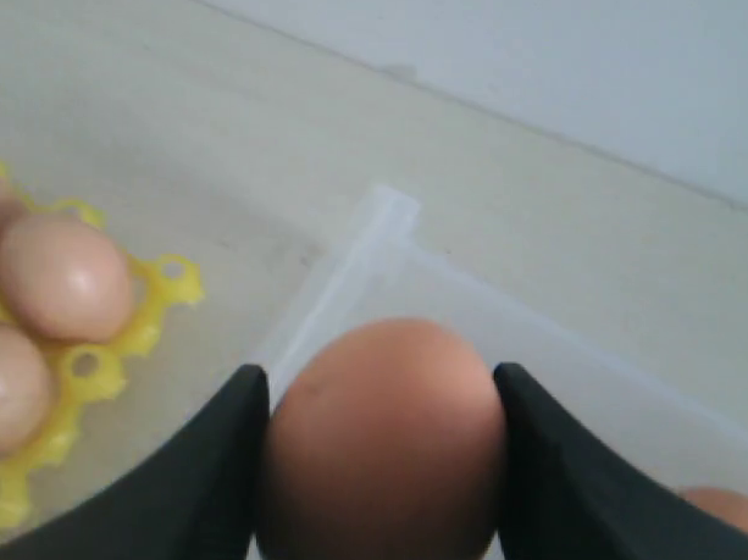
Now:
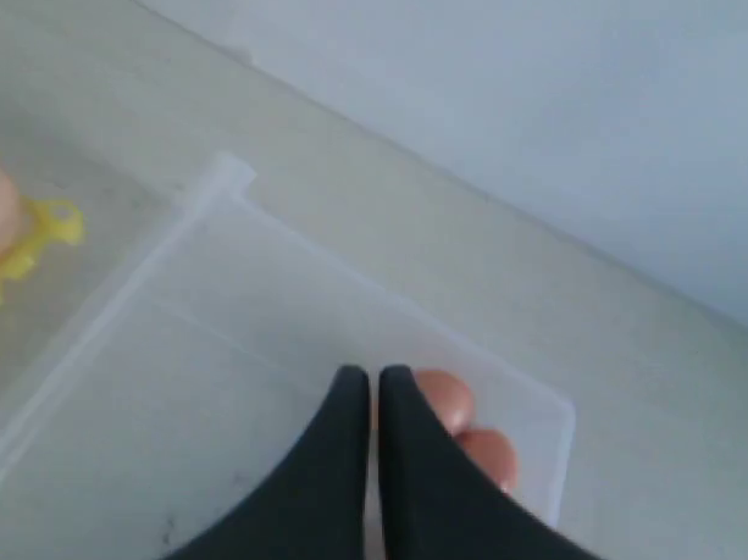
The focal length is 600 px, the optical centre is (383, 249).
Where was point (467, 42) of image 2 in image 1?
[719, 12]
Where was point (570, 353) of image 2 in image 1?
out of view
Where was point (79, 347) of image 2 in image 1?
hidden
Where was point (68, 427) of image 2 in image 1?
hidden
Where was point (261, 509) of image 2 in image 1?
on the gripper
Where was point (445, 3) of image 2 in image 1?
out of view
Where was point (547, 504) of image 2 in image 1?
out of view
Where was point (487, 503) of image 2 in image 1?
on the gripper
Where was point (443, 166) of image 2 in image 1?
[692, 188]
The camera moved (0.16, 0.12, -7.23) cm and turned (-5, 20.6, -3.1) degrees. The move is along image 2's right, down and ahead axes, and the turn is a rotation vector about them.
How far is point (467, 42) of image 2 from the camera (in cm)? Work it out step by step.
In image 1: (719, 12)
Lens distortion: small
Corrected for the turn = (719, 12) rotated by (5, -20.6, 3.1) degrees = (493, -6)
Parallax in y = -6 - 42 = -48 px
Pixels from centre = -6 - 249 = -255 px
Depth = (focal length × move down - pixels from centre × move ahead) / parallax = (600 × 0.12 - (-255) × (-7.23)) / (-48) = (72 - 1843.65) / (-48) = -1771.65 / (-48) = 36.9 cm
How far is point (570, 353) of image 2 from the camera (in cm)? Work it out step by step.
In image 1: out of view, so can't triangulate
Depth ≈ 43.3 cm
